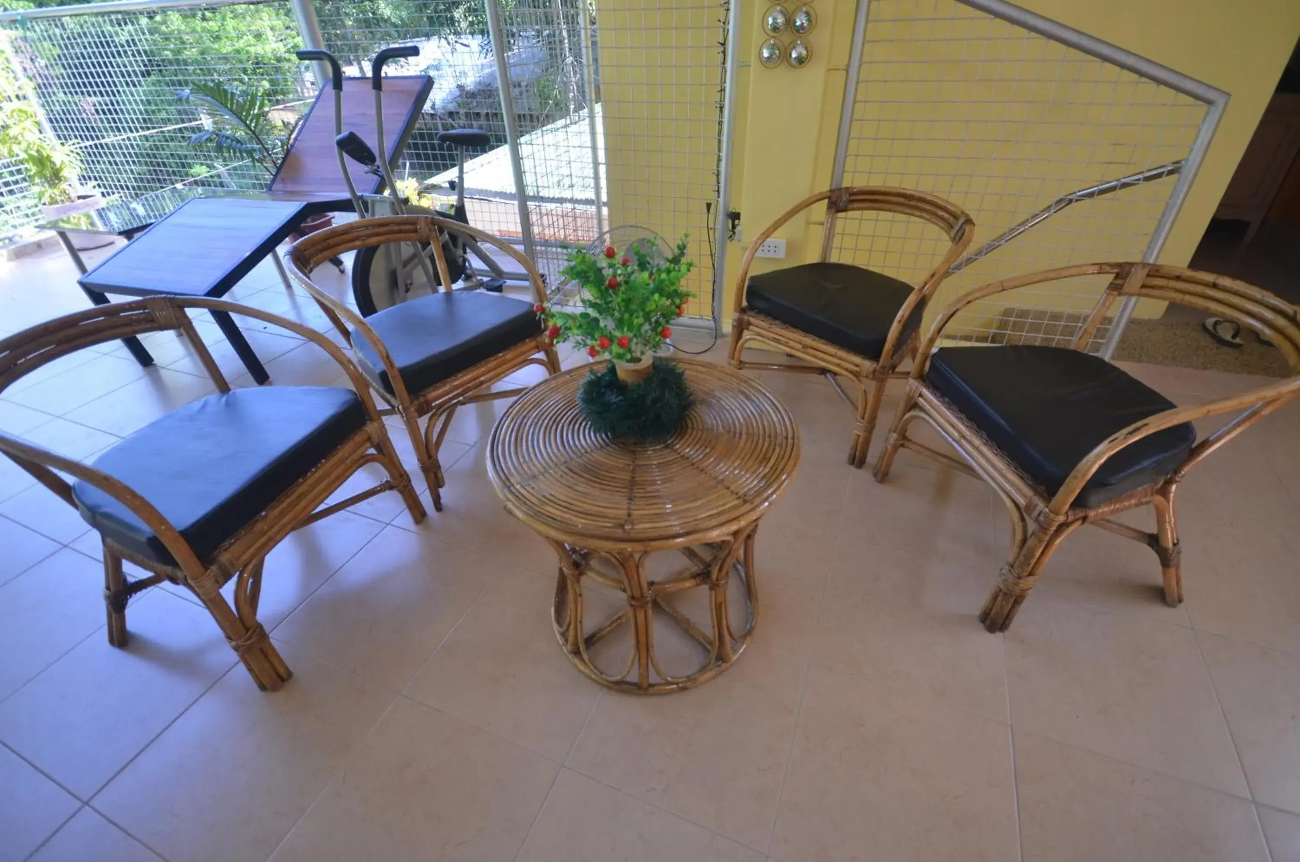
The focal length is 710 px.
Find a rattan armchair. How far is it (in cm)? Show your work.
Position in the image: (430, 331)
Edge pixels: (334, 226), (495, 398)
Size in the image = √((495 - 334)² + (398 - 226)²) = 236 px
True size ≈ 52.2 cm
Depth = focal length · true size / size in the image = 710 · 52.2 / 236 = 157.0 cm
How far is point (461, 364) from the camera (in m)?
1.542
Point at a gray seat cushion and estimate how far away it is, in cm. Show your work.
Position in the image: (219, 464)
Edge pixels: (86, 521), (359, 399)
Size in the image = √((359 - 86)² + (521 - 399)²) = 299 px
True size ≈ 51.0 cm
Depth = focal length · true size / size in the image = 710 · 51.0 / 299 = 121.1 cm
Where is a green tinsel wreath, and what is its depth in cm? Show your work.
Position in the image: (637, 403)
Edge pixels: (580, 405), (693, 401)
Size in the image = √((693 - 580)² + (405 - 401)²) = 113 px
True size ≈ 18.5 cm
Depth = focal length · true size / size in the image = 710 · 18.5 / 113 = 116.2 cm
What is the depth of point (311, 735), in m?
1.178
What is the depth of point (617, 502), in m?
1.067
